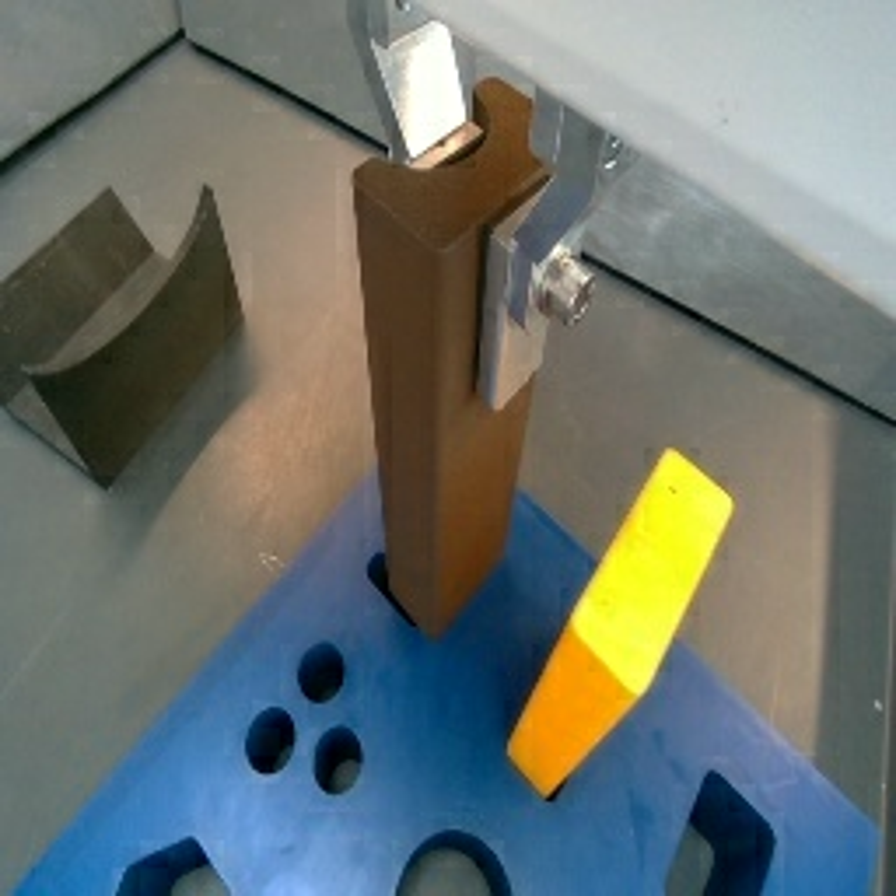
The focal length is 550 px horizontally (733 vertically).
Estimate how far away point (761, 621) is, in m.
0.293
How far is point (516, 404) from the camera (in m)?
0.174
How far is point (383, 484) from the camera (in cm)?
18.4
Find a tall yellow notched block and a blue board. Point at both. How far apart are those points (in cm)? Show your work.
Tall yellow notched block: at (617, 635), depth ≈ 12.8 cm
Blue board: at (425, 726), depth ≈ 21.4 cm
Difference across the image ≈ 6.7 cm
Depth difference = 21.4 - 12.8 = 8.6 cm
Straight-line distance = √(difference across the image² + depth difference²) = √(6.7² + 8.6²) = 10.9 cm
